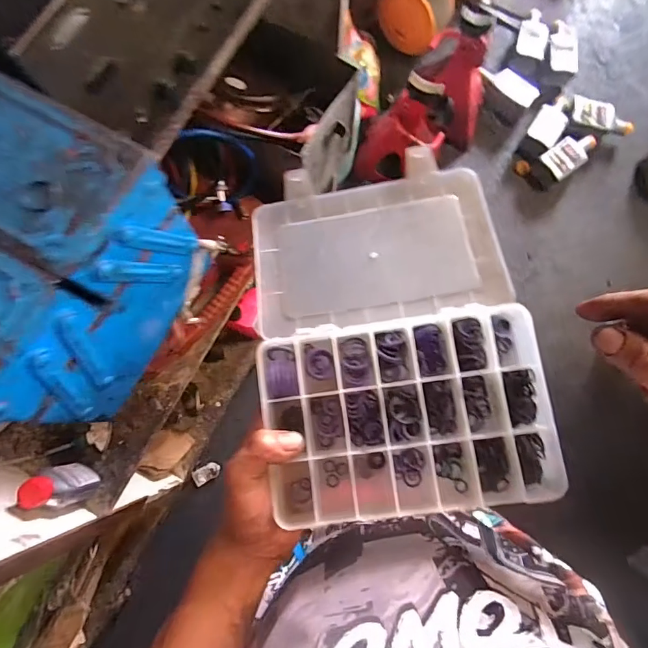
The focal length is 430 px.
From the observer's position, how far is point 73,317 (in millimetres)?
239

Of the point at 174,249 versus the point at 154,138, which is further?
the point at 154,138

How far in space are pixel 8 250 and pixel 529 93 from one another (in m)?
1.58

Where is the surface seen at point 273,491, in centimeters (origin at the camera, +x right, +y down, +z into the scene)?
(-3.6, 11.8, 30.1)

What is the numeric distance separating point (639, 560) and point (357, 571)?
0.84 meters

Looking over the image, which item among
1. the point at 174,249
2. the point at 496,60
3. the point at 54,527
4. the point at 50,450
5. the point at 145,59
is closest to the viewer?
the point at 174,249

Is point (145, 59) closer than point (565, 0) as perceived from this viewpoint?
Yes

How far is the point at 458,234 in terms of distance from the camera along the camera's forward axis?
36.0 cm

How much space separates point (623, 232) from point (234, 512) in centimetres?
156.1

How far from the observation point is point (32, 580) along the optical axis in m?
0.72

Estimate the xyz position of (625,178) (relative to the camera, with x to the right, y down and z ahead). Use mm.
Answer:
(967, -465, 1375)

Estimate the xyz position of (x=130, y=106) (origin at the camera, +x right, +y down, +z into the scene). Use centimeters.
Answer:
(-15.9, -17.8, 35.2)

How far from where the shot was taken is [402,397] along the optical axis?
309mm

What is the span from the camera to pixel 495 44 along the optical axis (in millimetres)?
1425

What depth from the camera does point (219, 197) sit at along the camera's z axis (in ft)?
2.49

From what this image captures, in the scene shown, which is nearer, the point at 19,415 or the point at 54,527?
the point at 19,415

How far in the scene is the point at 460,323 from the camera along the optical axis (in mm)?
316

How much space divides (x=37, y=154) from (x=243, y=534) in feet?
0.85

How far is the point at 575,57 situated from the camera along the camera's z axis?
1407mm

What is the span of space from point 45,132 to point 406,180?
0.27 m

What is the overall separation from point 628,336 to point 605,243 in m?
1.37

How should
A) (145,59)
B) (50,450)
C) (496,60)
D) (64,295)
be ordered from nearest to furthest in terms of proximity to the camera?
(64,295)
(145,59)
(50,450)
(496,60)

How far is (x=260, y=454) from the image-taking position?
0.29 metres
